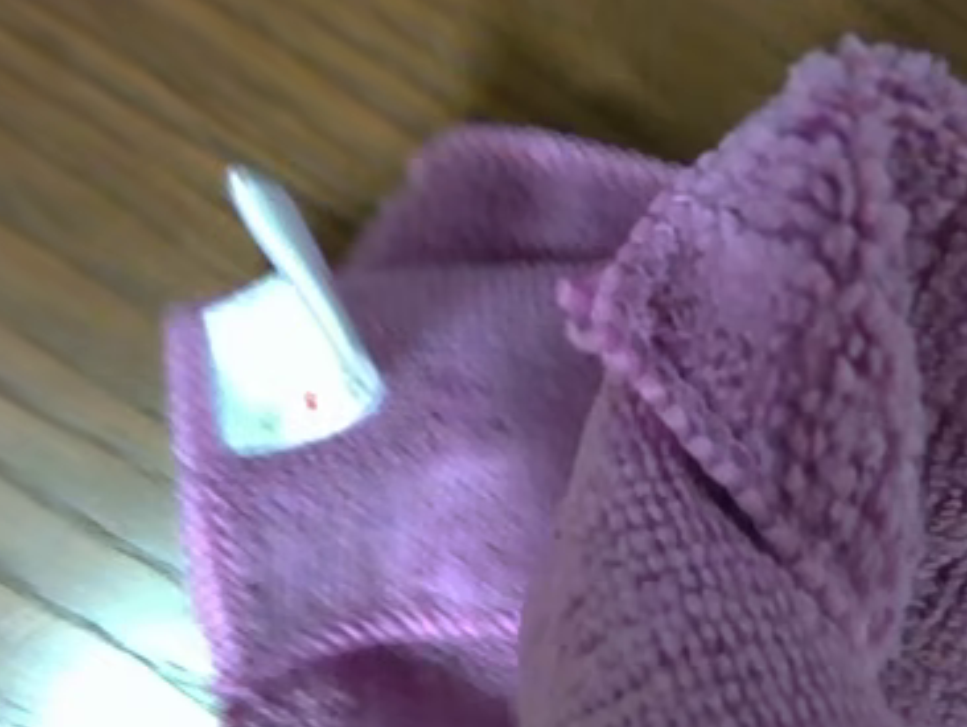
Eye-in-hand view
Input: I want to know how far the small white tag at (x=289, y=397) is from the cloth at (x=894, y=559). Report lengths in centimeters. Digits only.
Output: 8.3
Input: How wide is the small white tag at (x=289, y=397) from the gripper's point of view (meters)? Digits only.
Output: 0.019
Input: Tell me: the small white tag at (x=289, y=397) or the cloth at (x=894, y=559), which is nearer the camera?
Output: cloth
